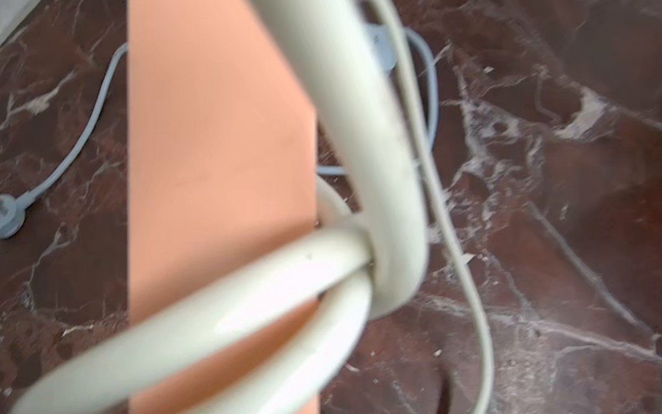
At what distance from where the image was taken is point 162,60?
0.063 m

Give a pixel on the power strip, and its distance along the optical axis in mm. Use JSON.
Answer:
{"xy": [218, 112], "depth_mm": 65}

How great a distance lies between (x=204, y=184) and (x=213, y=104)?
1.2 centimetres

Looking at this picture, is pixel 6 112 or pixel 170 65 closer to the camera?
pixel 170 65

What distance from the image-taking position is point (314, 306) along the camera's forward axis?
0.225 feet

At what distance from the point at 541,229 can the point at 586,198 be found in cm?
5.1

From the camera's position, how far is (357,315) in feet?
0.224

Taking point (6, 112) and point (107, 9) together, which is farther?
point (107, 9)

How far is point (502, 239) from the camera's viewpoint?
406 millimetres

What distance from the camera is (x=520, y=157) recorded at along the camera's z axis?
44.0 cm

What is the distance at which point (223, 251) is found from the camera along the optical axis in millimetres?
65

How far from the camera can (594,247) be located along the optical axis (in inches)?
16.25

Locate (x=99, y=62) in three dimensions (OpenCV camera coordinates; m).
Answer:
(-0.267, -0.157, 0.435)

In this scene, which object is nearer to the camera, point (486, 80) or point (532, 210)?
point (532, 210)

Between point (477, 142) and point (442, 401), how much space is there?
223mm

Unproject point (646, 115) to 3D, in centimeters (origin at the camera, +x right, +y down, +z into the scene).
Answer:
(28.3, -8.2, 47.3)

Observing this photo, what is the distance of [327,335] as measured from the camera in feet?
0.214

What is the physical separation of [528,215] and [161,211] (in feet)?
1.323
